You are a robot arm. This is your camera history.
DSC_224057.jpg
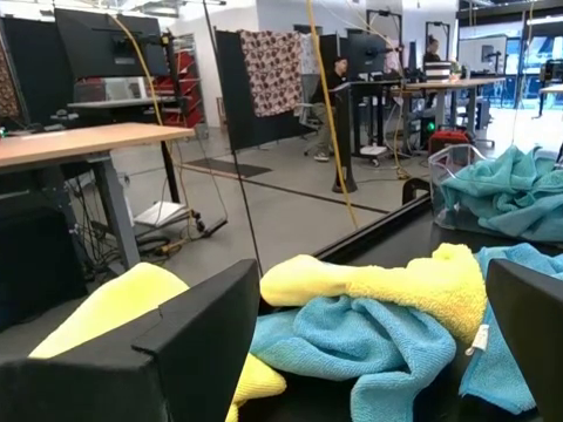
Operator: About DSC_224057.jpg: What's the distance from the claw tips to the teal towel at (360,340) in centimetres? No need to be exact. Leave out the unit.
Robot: 21
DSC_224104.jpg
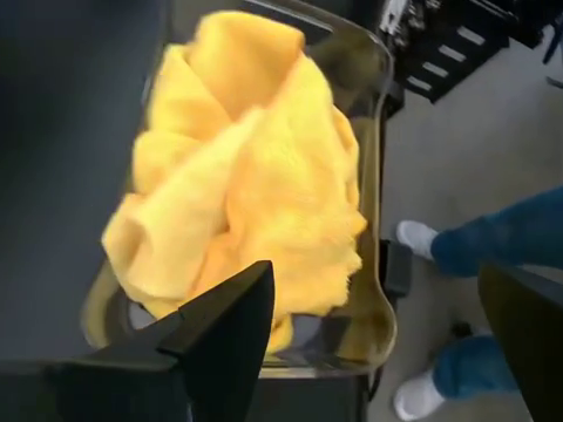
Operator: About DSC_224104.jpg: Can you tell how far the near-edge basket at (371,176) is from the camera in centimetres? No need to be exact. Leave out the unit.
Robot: 33
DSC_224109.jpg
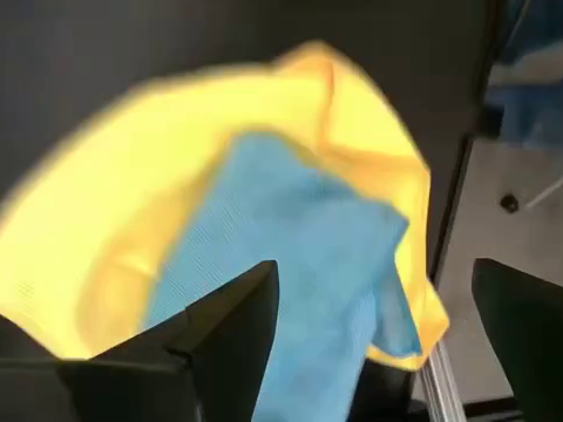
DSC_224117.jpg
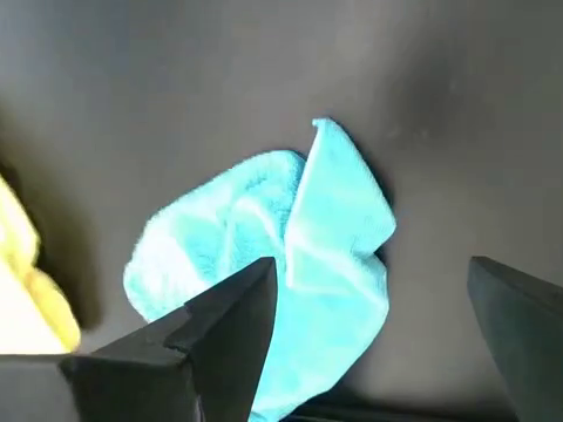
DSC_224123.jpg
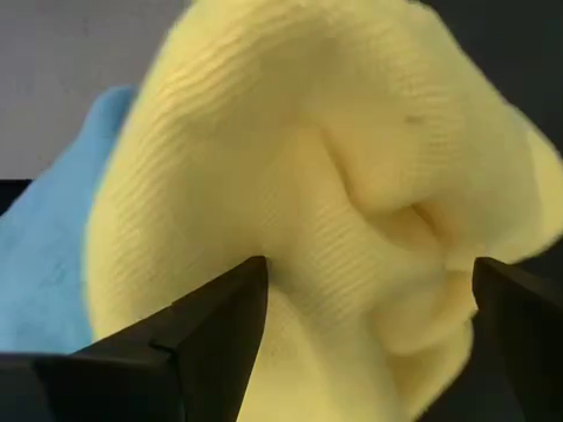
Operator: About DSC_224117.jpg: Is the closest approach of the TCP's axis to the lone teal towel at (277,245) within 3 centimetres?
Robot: Nope
